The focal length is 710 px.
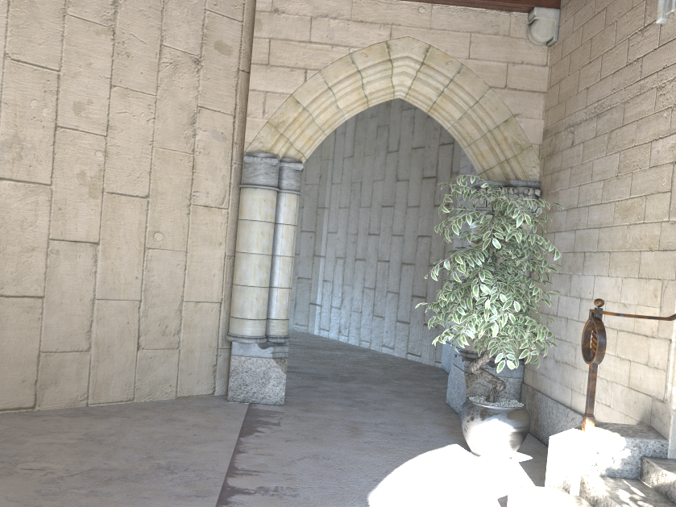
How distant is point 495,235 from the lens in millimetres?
3807

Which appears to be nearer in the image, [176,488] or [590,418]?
[176,488]

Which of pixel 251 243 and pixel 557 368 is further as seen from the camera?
pixel 251 243

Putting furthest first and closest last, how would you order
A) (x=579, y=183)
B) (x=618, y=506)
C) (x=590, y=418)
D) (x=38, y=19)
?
(x=579, y=183)
(x=38, y=19)
(x=590, y=418)
(x=618, y=506)

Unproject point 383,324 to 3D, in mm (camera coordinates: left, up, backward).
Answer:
(-555, -859, -8651)

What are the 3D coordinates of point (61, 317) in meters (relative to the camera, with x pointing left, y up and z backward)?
(1.69, -0.39, -4.30)

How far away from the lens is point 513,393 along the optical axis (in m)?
5.11

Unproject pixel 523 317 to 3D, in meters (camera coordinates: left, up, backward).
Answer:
(-0.98, -0.34, -3.80)

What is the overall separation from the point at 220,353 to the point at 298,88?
1.99 metres

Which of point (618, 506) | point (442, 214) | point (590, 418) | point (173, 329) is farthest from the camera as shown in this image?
point (442, 214)

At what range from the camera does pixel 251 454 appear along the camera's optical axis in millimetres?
3724

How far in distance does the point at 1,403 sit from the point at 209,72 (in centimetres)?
256

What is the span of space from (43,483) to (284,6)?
355 cm

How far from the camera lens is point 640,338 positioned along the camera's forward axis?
3518 mm

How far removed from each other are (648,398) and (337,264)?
6443mm

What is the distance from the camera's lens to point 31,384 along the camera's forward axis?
4.19 meters

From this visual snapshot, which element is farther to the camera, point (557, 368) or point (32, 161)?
point (557, 368)

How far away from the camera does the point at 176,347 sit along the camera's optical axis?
193 inches

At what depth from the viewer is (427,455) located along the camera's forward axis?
4041 millimetres

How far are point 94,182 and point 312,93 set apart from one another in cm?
165

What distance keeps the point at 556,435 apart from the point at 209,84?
3.23m

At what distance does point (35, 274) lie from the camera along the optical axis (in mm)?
4176

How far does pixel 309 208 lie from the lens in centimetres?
1024
